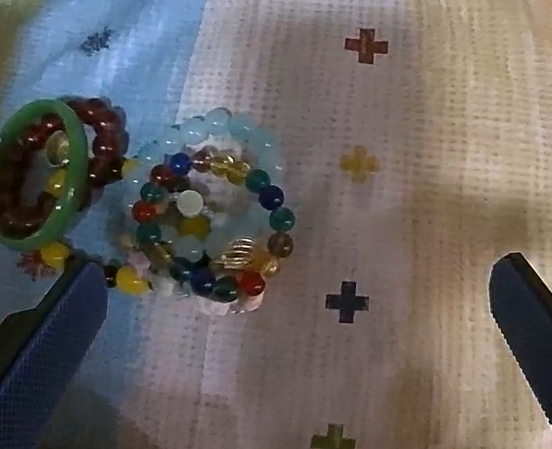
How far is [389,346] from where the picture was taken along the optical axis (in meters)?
0.18

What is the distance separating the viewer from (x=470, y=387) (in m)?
0.17

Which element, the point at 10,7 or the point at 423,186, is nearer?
the point at 423,186

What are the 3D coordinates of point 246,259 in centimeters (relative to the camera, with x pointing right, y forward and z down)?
(-1.1, 18.4, 1.4)

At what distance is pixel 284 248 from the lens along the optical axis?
184mm

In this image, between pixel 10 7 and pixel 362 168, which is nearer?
pixel 362 168

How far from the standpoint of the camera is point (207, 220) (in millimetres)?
193

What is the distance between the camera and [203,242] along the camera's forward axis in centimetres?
18.8

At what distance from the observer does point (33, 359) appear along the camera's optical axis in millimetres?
80

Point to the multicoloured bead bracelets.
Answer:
(214, 217)

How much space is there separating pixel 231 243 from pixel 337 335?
2.13 inches

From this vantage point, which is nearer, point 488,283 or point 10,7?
point 488,283

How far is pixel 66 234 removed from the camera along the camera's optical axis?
0.677 ft

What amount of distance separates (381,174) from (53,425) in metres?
0.18

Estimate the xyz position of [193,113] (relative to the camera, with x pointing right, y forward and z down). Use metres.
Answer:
(-0.038, 0.212, -0.050)

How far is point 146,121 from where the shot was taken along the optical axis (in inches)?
8.45

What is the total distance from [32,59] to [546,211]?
272 millimetres

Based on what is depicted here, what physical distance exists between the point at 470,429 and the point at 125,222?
0.16m
